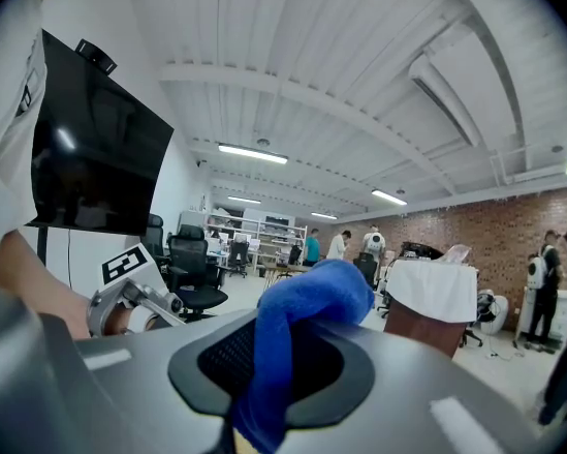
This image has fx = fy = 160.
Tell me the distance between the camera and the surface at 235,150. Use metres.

2.33

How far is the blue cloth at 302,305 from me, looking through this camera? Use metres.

0.08

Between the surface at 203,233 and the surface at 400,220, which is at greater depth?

surface at 400,220

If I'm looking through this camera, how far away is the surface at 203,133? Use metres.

2.54

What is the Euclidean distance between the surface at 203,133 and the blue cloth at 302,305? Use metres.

3.43

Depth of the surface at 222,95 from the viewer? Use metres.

1.70

